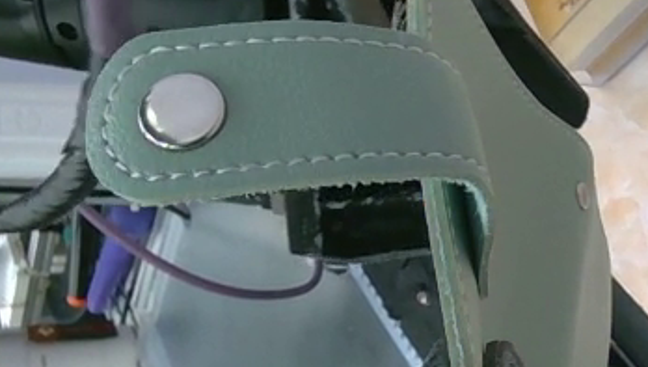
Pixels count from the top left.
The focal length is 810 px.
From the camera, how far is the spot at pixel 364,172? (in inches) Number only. 4.0
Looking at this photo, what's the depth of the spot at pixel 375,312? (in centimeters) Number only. 59.8
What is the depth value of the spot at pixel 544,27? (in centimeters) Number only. 41.6
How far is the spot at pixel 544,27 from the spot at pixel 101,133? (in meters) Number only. 0.358
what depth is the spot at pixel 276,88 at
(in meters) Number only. 0.100
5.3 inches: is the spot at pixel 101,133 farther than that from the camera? no
